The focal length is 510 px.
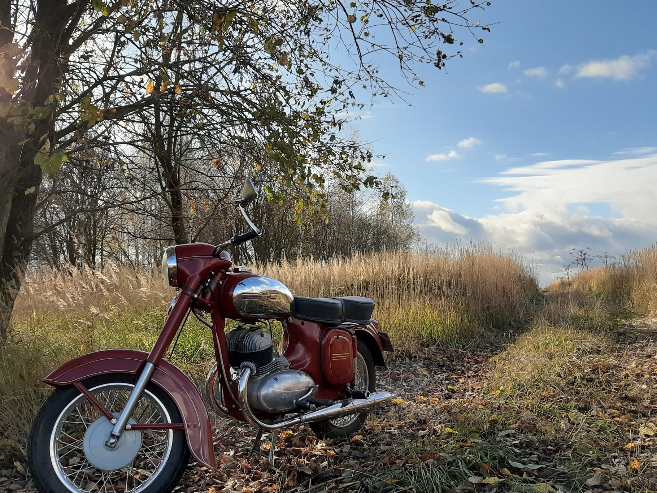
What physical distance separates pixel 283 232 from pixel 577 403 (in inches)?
576

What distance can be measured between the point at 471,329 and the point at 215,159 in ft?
14.5

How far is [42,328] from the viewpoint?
5.19 meters

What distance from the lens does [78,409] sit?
2.66 metres

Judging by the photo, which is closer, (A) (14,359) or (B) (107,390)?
(B) (107,390)

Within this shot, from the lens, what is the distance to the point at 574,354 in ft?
17.9

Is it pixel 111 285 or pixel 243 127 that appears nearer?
pixel 243 127

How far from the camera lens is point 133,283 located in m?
7.18

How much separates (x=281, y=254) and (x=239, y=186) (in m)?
12.4

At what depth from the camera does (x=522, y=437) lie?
335cm

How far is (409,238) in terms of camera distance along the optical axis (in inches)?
990

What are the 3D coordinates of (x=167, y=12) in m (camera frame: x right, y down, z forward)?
(-1.61, -2.35, 5.16)

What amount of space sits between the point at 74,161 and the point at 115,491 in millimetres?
3816

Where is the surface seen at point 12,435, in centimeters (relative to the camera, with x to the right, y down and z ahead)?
(-218, 130, 353)

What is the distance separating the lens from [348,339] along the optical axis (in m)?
3.44

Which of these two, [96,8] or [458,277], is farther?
[458,277]

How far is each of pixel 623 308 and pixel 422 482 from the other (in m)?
8.75

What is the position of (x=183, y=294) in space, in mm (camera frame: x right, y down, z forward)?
(-766, 255, 2709)

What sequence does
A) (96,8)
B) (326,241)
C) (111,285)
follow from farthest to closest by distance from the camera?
(326,241) > (111,285) > (96,8)

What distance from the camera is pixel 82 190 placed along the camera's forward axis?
5885 millimetres

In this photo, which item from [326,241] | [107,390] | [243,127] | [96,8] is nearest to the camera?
[107,390]

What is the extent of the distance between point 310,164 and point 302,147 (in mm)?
349

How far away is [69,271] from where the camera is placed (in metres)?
8.87
